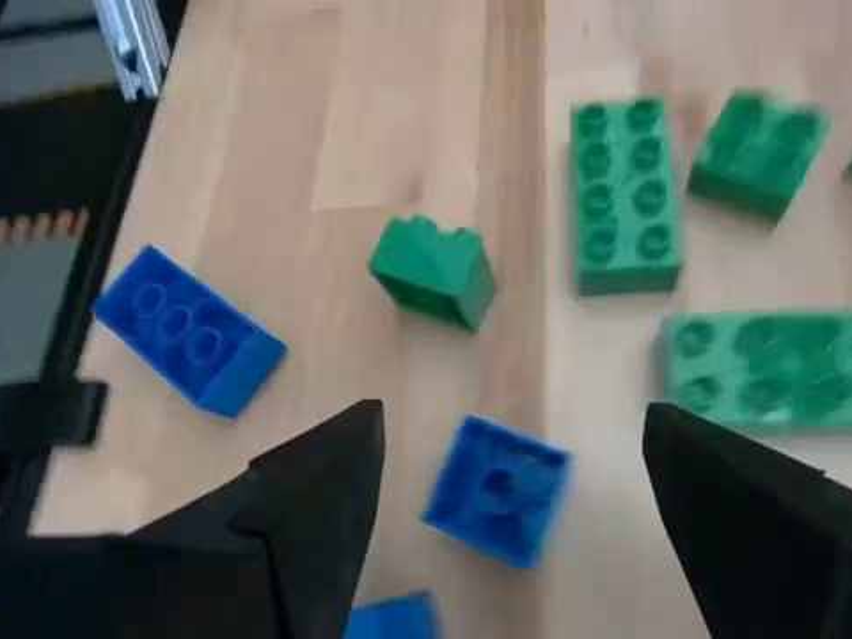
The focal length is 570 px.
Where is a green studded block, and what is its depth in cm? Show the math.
Pixel: (778, 373)
Endpoints: (796, 312), (798, 429)
Apparent span = sqrt((798 - 796)^2 + (429 - 312)^2) = 117 px
Physical span: about 3.2 cm
Distance from the camera = focal length * physical span / apparent span = 570 * 3.2 / 117 = 15.6 cm
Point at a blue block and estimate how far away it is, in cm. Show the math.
Pixel: (203, 345)
Endpoints: (157, 369), (217, 295)
Apparent span = sqrt((217 - 157)^2 + (369 - 295)^2) = 95 px
Physical span: about 3.2 cm
Distance from the camera = focal length * physical span / apparent span = 570 * 3.2 / 95 = 19.2 cm
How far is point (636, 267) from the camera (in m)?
0.17
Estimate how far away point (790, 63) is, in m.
0.21
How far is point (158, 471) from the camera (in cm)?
19.9
